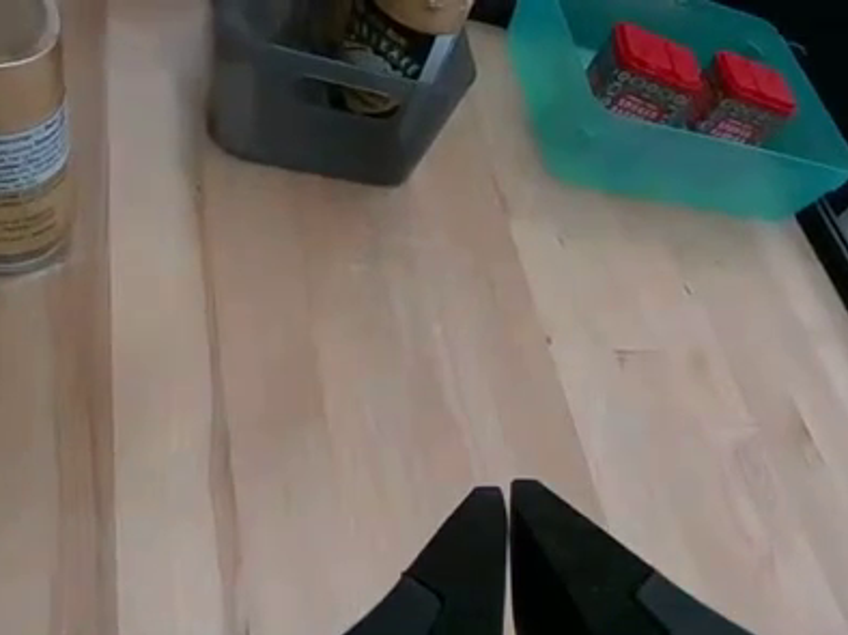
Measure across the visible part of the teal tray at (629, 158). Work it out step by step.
True size ~ 25.9 cm
Edge pixels: (518, 72), (836, 128)
Size in pixels = sqrt((836 - 518)**2 + (128 - 72)**2) = 323 px
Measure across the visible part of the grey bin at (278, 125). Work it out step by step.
True size ~ 12.6 cm
Edge pixels: (214, 68), (451, 113)
Size in pixels = sqrt((451 - 214)**2 + (113 - 68)**2) = 241 px
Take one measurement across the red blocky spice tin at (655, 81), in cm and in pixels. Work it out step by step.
True size ~ 8.3 cm
Edge pixels: (596, 56), (701, 101)
Size in pixels = sqrt((701 - 596)**2 + (101 - 56)**2) = 114 px
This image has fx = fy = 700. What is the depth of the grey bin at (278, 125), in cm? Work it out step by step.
Depth = focal length * true size / size in pixels = 700 * 12.6 / 241 = 36.6 cm
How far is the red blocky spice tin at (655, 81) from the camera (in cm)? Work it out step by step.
Depth = focal length * true size / size in pixels = 700 * 8.3 / 114 = 51.0 cm
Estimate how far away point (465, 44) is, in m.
0.38
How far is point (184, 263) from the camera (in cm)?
34.6
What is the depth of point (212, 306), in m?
0.34
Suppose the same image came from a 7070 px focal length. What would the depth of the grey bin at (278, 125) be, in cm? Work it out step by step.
Depth = focal length * true size / size in pixels = 7070 * 12.6 / 241 = 369.6 cm
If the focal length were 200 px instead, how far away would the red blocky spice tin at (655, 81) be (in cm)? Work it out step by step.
Depth = focal length * true size / size in pixels = 200 * 8.3 / 114 = 14.6 cm
